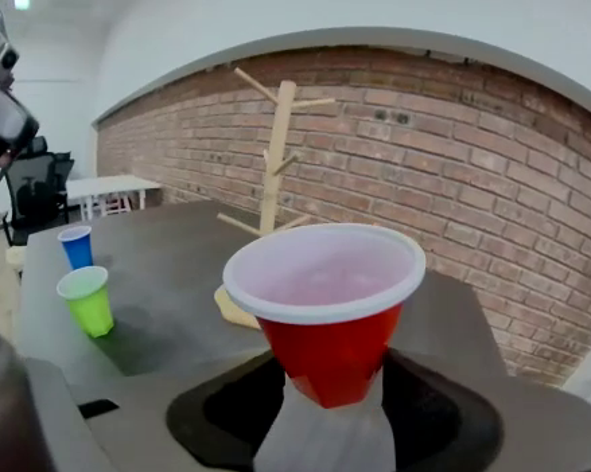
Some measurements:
how far apart the point at <409, 74> and the wooden mug tree located at <273, 147>
Give it in inches. Roughly 23.0 inches.
From this vantage point, how far off is the wooden mug tree located at <273, 147> (inches)? Roughly 10.9 inches.
Please tell me the depth of the point at <427, 174> as seen from the camera. Give it in inches. Roughly 20.9 inches.
Is the point at <513, 199> at a shallower depth than the point at <255, 213>? Yes or no? Yes.
between the point at <453, 315> and the point at <409, 74> which is further from camera The point at <409, 74>.
I want to know how far the point at <279, 209> is from the point at <313, 377>. Give it in inches. Roughly 31.6 inches.
How far is the point at <313, 377> from me, looking through this camera (inches)? Roughly 2.9 inches.
